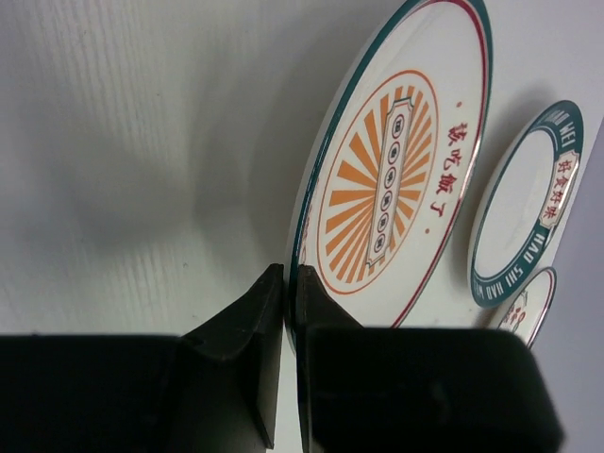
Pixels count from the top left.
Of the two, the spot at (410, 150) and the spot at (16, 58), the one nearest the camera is the spot at (16, 58).
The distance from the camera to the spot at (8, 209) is 115 mm.
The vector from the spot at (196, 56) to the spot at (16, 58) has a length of 54 mm.
